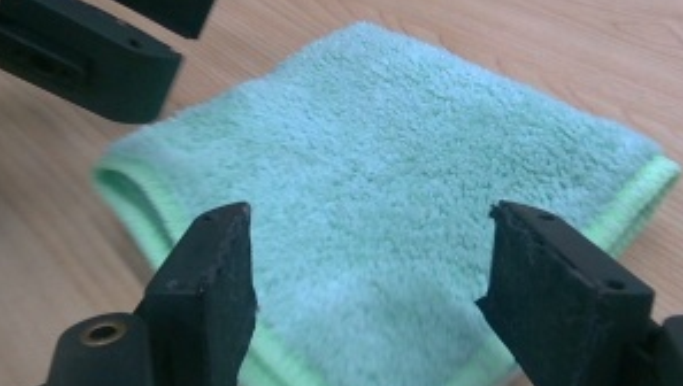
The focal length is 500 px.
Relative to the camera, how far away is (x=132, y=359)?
0.189ft

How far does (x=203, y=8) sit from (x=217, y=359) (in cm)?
12.4

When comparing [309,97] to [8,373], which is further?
[309,97]

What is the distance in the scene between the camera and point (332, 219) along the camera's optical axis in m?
0.146

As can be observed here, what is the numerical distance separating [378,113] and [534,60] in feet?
0.258

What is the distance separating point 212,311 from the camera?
69 mm

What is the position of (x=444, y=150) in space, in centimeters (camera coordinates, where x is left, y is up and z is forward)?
(-3.3, 1.3, 15.9)

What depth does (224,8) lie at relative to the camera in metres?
0.263

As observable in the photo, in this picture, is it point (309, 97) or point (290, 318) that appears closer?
point (290, 318)

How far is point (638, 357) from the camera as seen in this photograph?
0.066 m

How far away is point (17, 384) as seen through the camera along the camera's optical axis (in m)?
0.137

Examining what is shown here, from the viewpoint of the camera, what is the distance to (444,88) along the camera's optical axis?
17.4 centimetres

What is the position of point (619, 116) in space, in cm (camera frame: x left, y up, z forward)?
(-10.0, 2.8, 18.3)

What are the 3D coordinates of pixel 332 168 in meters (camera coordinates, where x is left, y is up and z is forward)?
(0.003, 0.008, 0.163)

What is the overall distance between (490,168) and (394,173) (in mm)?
29

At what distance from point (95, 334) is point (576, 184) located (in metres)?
0.111

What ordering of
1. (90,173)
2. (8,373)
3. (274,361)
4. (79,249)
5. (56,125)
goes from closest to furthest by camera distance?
(274,361) → (8,373) → (79,249) → (90,173) → (56,125)

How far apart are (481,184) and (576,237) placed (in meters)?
0.062

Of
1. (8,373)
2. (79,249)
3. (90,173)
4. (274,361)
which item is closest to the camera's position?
(274,361)

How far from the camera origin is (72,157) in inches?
7.81

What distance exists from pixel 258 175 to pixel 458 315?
8.2 centimetres

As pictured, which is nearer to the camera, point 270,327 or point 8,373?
point 270,327

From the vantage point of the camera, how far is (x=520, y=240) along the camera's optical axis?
8.5 centimetres
